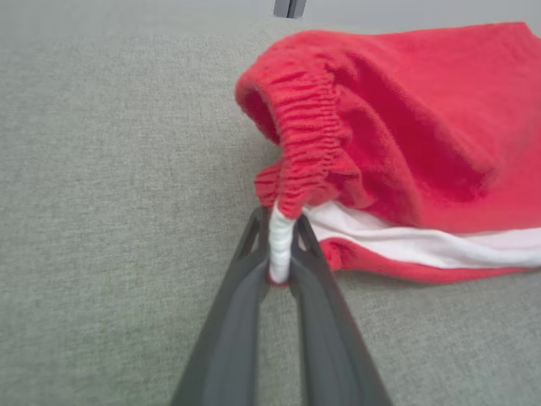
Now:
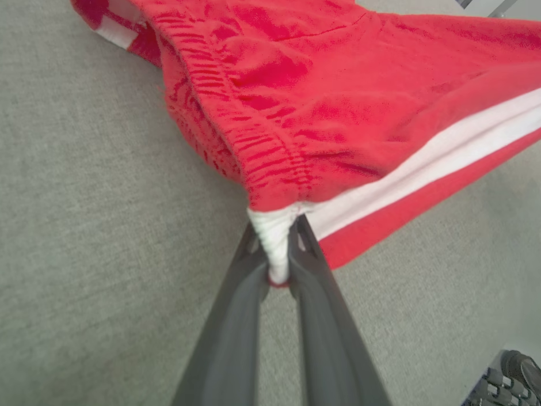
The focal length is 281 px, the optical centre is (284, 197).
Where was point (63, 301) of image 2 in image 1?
[183, 360]
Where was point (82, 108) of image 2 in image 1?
[232, 161]
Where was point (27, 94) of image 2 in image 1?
[189, 144]
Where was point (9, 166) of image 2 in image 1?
[163, 206]
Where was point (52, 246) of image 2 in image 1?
[185, 294]
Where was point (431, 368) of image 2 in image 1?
out of view
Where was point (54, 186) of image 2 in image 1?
[198, 232]
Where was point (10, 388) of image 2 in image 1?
out of view
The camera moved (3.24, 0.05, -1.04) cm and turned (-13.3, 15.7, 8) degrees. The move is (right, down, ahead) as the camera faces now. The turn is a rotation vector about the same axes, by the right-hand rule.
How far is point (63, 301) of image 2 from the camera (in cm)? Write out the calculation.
Same point in image 1: (183, 360)
Lens distortion: too large to triangulate
Depth ≈ 11.1 cm
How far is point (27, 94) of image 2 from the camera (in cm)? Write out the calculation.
Same point in image 1: (189, 144)
Lens distortion: too large to triangulate
Depth ≈ 13.4 cm
